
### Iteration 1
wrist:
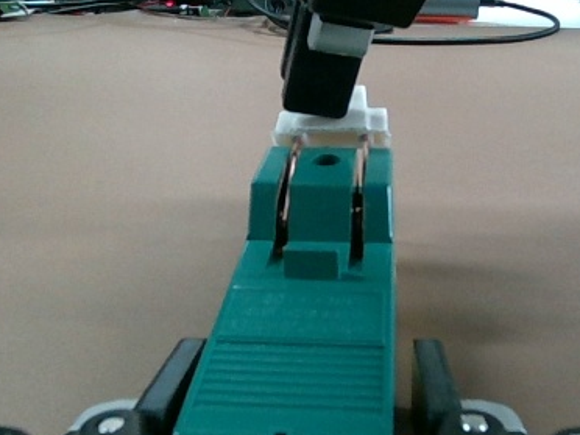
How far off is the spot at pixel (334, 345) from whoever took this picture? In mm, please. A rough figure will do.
139 millimetres
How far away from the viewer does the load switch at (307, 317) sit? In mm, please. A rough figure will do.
148 millimetres
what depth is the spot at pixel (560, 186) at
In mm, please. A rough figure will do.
266 millimetres

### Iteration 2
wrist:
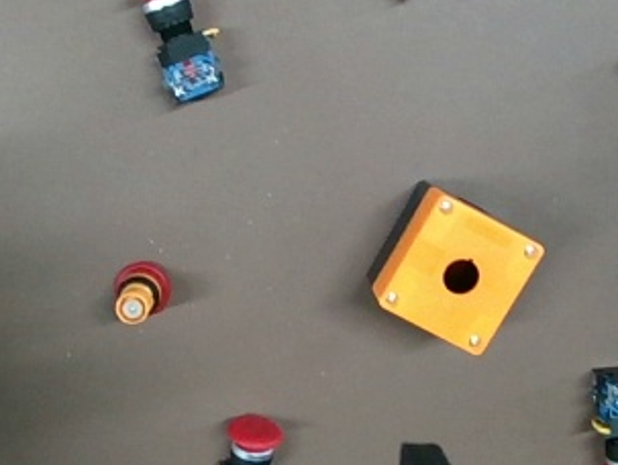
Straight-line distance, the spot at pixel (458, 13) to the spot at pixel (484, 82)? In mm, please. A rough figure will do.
48 millimetres
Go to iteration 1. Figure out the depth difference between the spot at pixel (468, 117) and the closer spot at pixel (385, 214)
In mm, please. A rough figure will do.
176 millimetres
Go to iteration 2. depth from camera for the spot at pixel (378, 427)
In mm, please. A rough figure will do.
569 millimetres
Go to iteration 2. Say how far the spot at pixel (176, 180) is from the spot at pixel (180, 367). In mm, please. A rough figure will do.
133 millimetres
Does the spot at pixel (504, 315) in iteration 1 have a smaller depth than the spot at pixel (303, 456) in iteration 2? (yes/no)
yes
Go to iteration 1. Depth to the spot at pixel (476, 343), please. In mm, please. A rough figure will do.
181 millimetres
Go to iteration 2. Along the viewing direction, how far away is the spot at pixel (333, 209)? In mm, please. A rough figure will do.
532 millimetres
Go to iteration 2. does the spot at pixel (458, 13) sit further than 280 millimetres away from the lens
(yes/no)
yes
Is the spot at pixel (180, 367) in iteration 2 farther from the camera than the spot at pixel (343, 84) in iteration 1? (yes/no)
yes
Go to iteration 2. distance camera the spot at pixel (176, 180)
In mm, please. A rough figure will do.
522 millimetres
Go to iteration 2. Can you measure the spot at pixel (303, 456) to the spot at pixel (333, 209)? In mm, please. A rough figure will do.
180 millimetres
